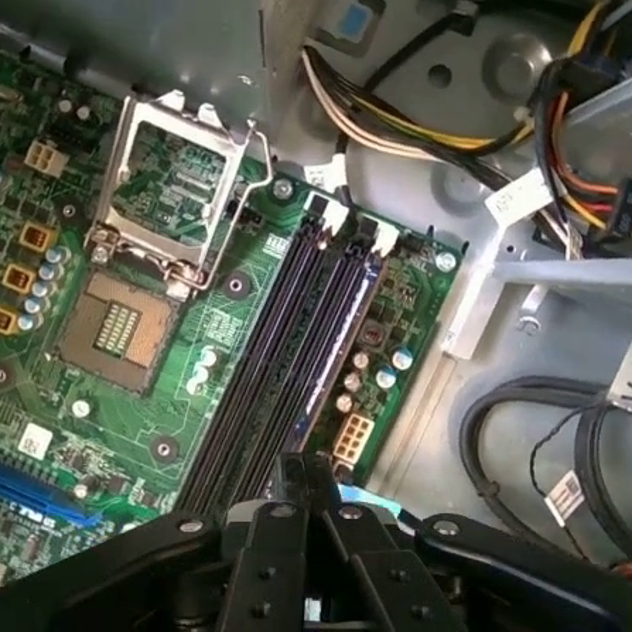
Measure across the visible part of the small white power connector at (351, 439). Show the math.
Physical size ≈ 2.1 cm
Opposite edges: (340, 464), (362, 416)
Size in pixels = √((362 − 340)² + (464 − 416)²) = 53 px
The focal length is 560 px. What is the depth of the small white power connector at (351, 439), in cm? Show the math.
Depth = focal length × physical size / size in pixels = 560 × 2.1 / 53 = 22.2 cm
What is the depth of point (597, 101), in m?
0.169
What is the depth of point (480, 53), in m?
0.231
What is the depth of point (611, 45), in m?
0.180
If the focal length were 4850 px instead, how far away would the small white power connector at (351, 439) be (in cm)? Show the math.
Depth = focal length × physical size / size in pixels = 4850 × 2.1 / 53 = 192.2 cm
